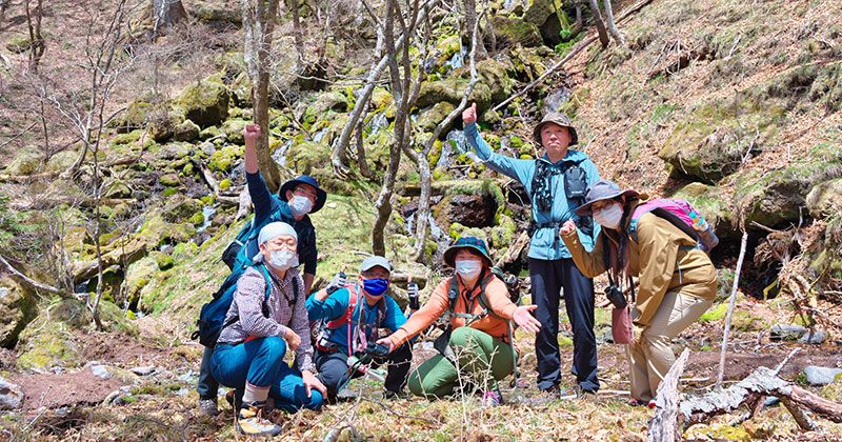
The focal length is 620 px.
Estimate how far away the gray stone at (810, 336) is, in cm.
593.0
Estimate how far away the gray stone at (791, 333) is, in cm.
618.8
